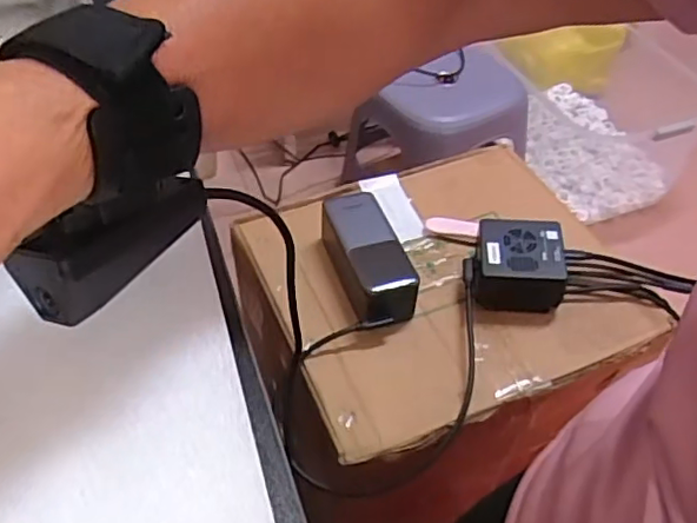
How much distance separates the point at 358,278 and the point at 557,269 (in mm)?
178

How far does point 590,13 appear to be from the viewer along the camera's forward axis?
0.276 m

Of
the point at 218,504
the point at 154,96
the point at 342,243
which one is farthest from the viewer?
the point at 342,243

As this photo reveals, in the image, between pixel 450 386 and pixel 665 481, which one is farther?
pixel 450 386

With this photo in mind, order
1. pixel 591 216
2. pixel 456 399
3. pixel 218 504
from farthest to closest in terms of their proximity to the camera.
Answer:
pixel 591 216
pixel 456 399
pixel 218 504

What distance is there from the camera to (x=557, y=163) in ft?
4.892

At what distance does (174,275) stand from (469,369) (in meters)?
0.368

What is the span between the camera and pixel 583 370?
58.0 cm

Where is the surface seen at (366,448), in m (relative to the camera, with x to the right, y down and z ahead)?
(0.015, 0.146, 0.527)

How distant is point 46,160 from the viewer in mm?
176

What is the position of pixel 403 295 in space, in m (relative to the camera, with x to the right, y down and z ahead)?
(0.048, 0.030, 0.591)

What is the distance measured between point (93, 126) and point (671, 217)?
1438 millimetres

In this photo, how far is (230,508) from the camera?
213 millimetres

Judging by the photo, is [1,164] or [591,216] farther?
[591,216]

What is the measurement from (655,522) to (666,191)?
1.318 metres

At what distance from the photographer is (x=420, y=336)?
0.615 m

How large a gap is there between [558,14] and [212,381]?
201 millimetres

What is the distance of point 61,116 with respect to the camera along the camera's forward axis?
0.589 feet

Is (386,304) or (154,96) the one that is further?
(386,304)

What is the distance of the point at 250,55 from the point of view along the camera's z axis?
21.1 cm

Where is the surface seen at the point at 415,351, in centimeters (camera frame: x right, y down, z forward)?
(6.1, 8.2, 60.8)

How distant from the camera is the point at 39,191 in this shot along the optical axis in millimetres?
177

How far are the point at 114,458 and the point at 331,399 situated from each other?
34.7 cm
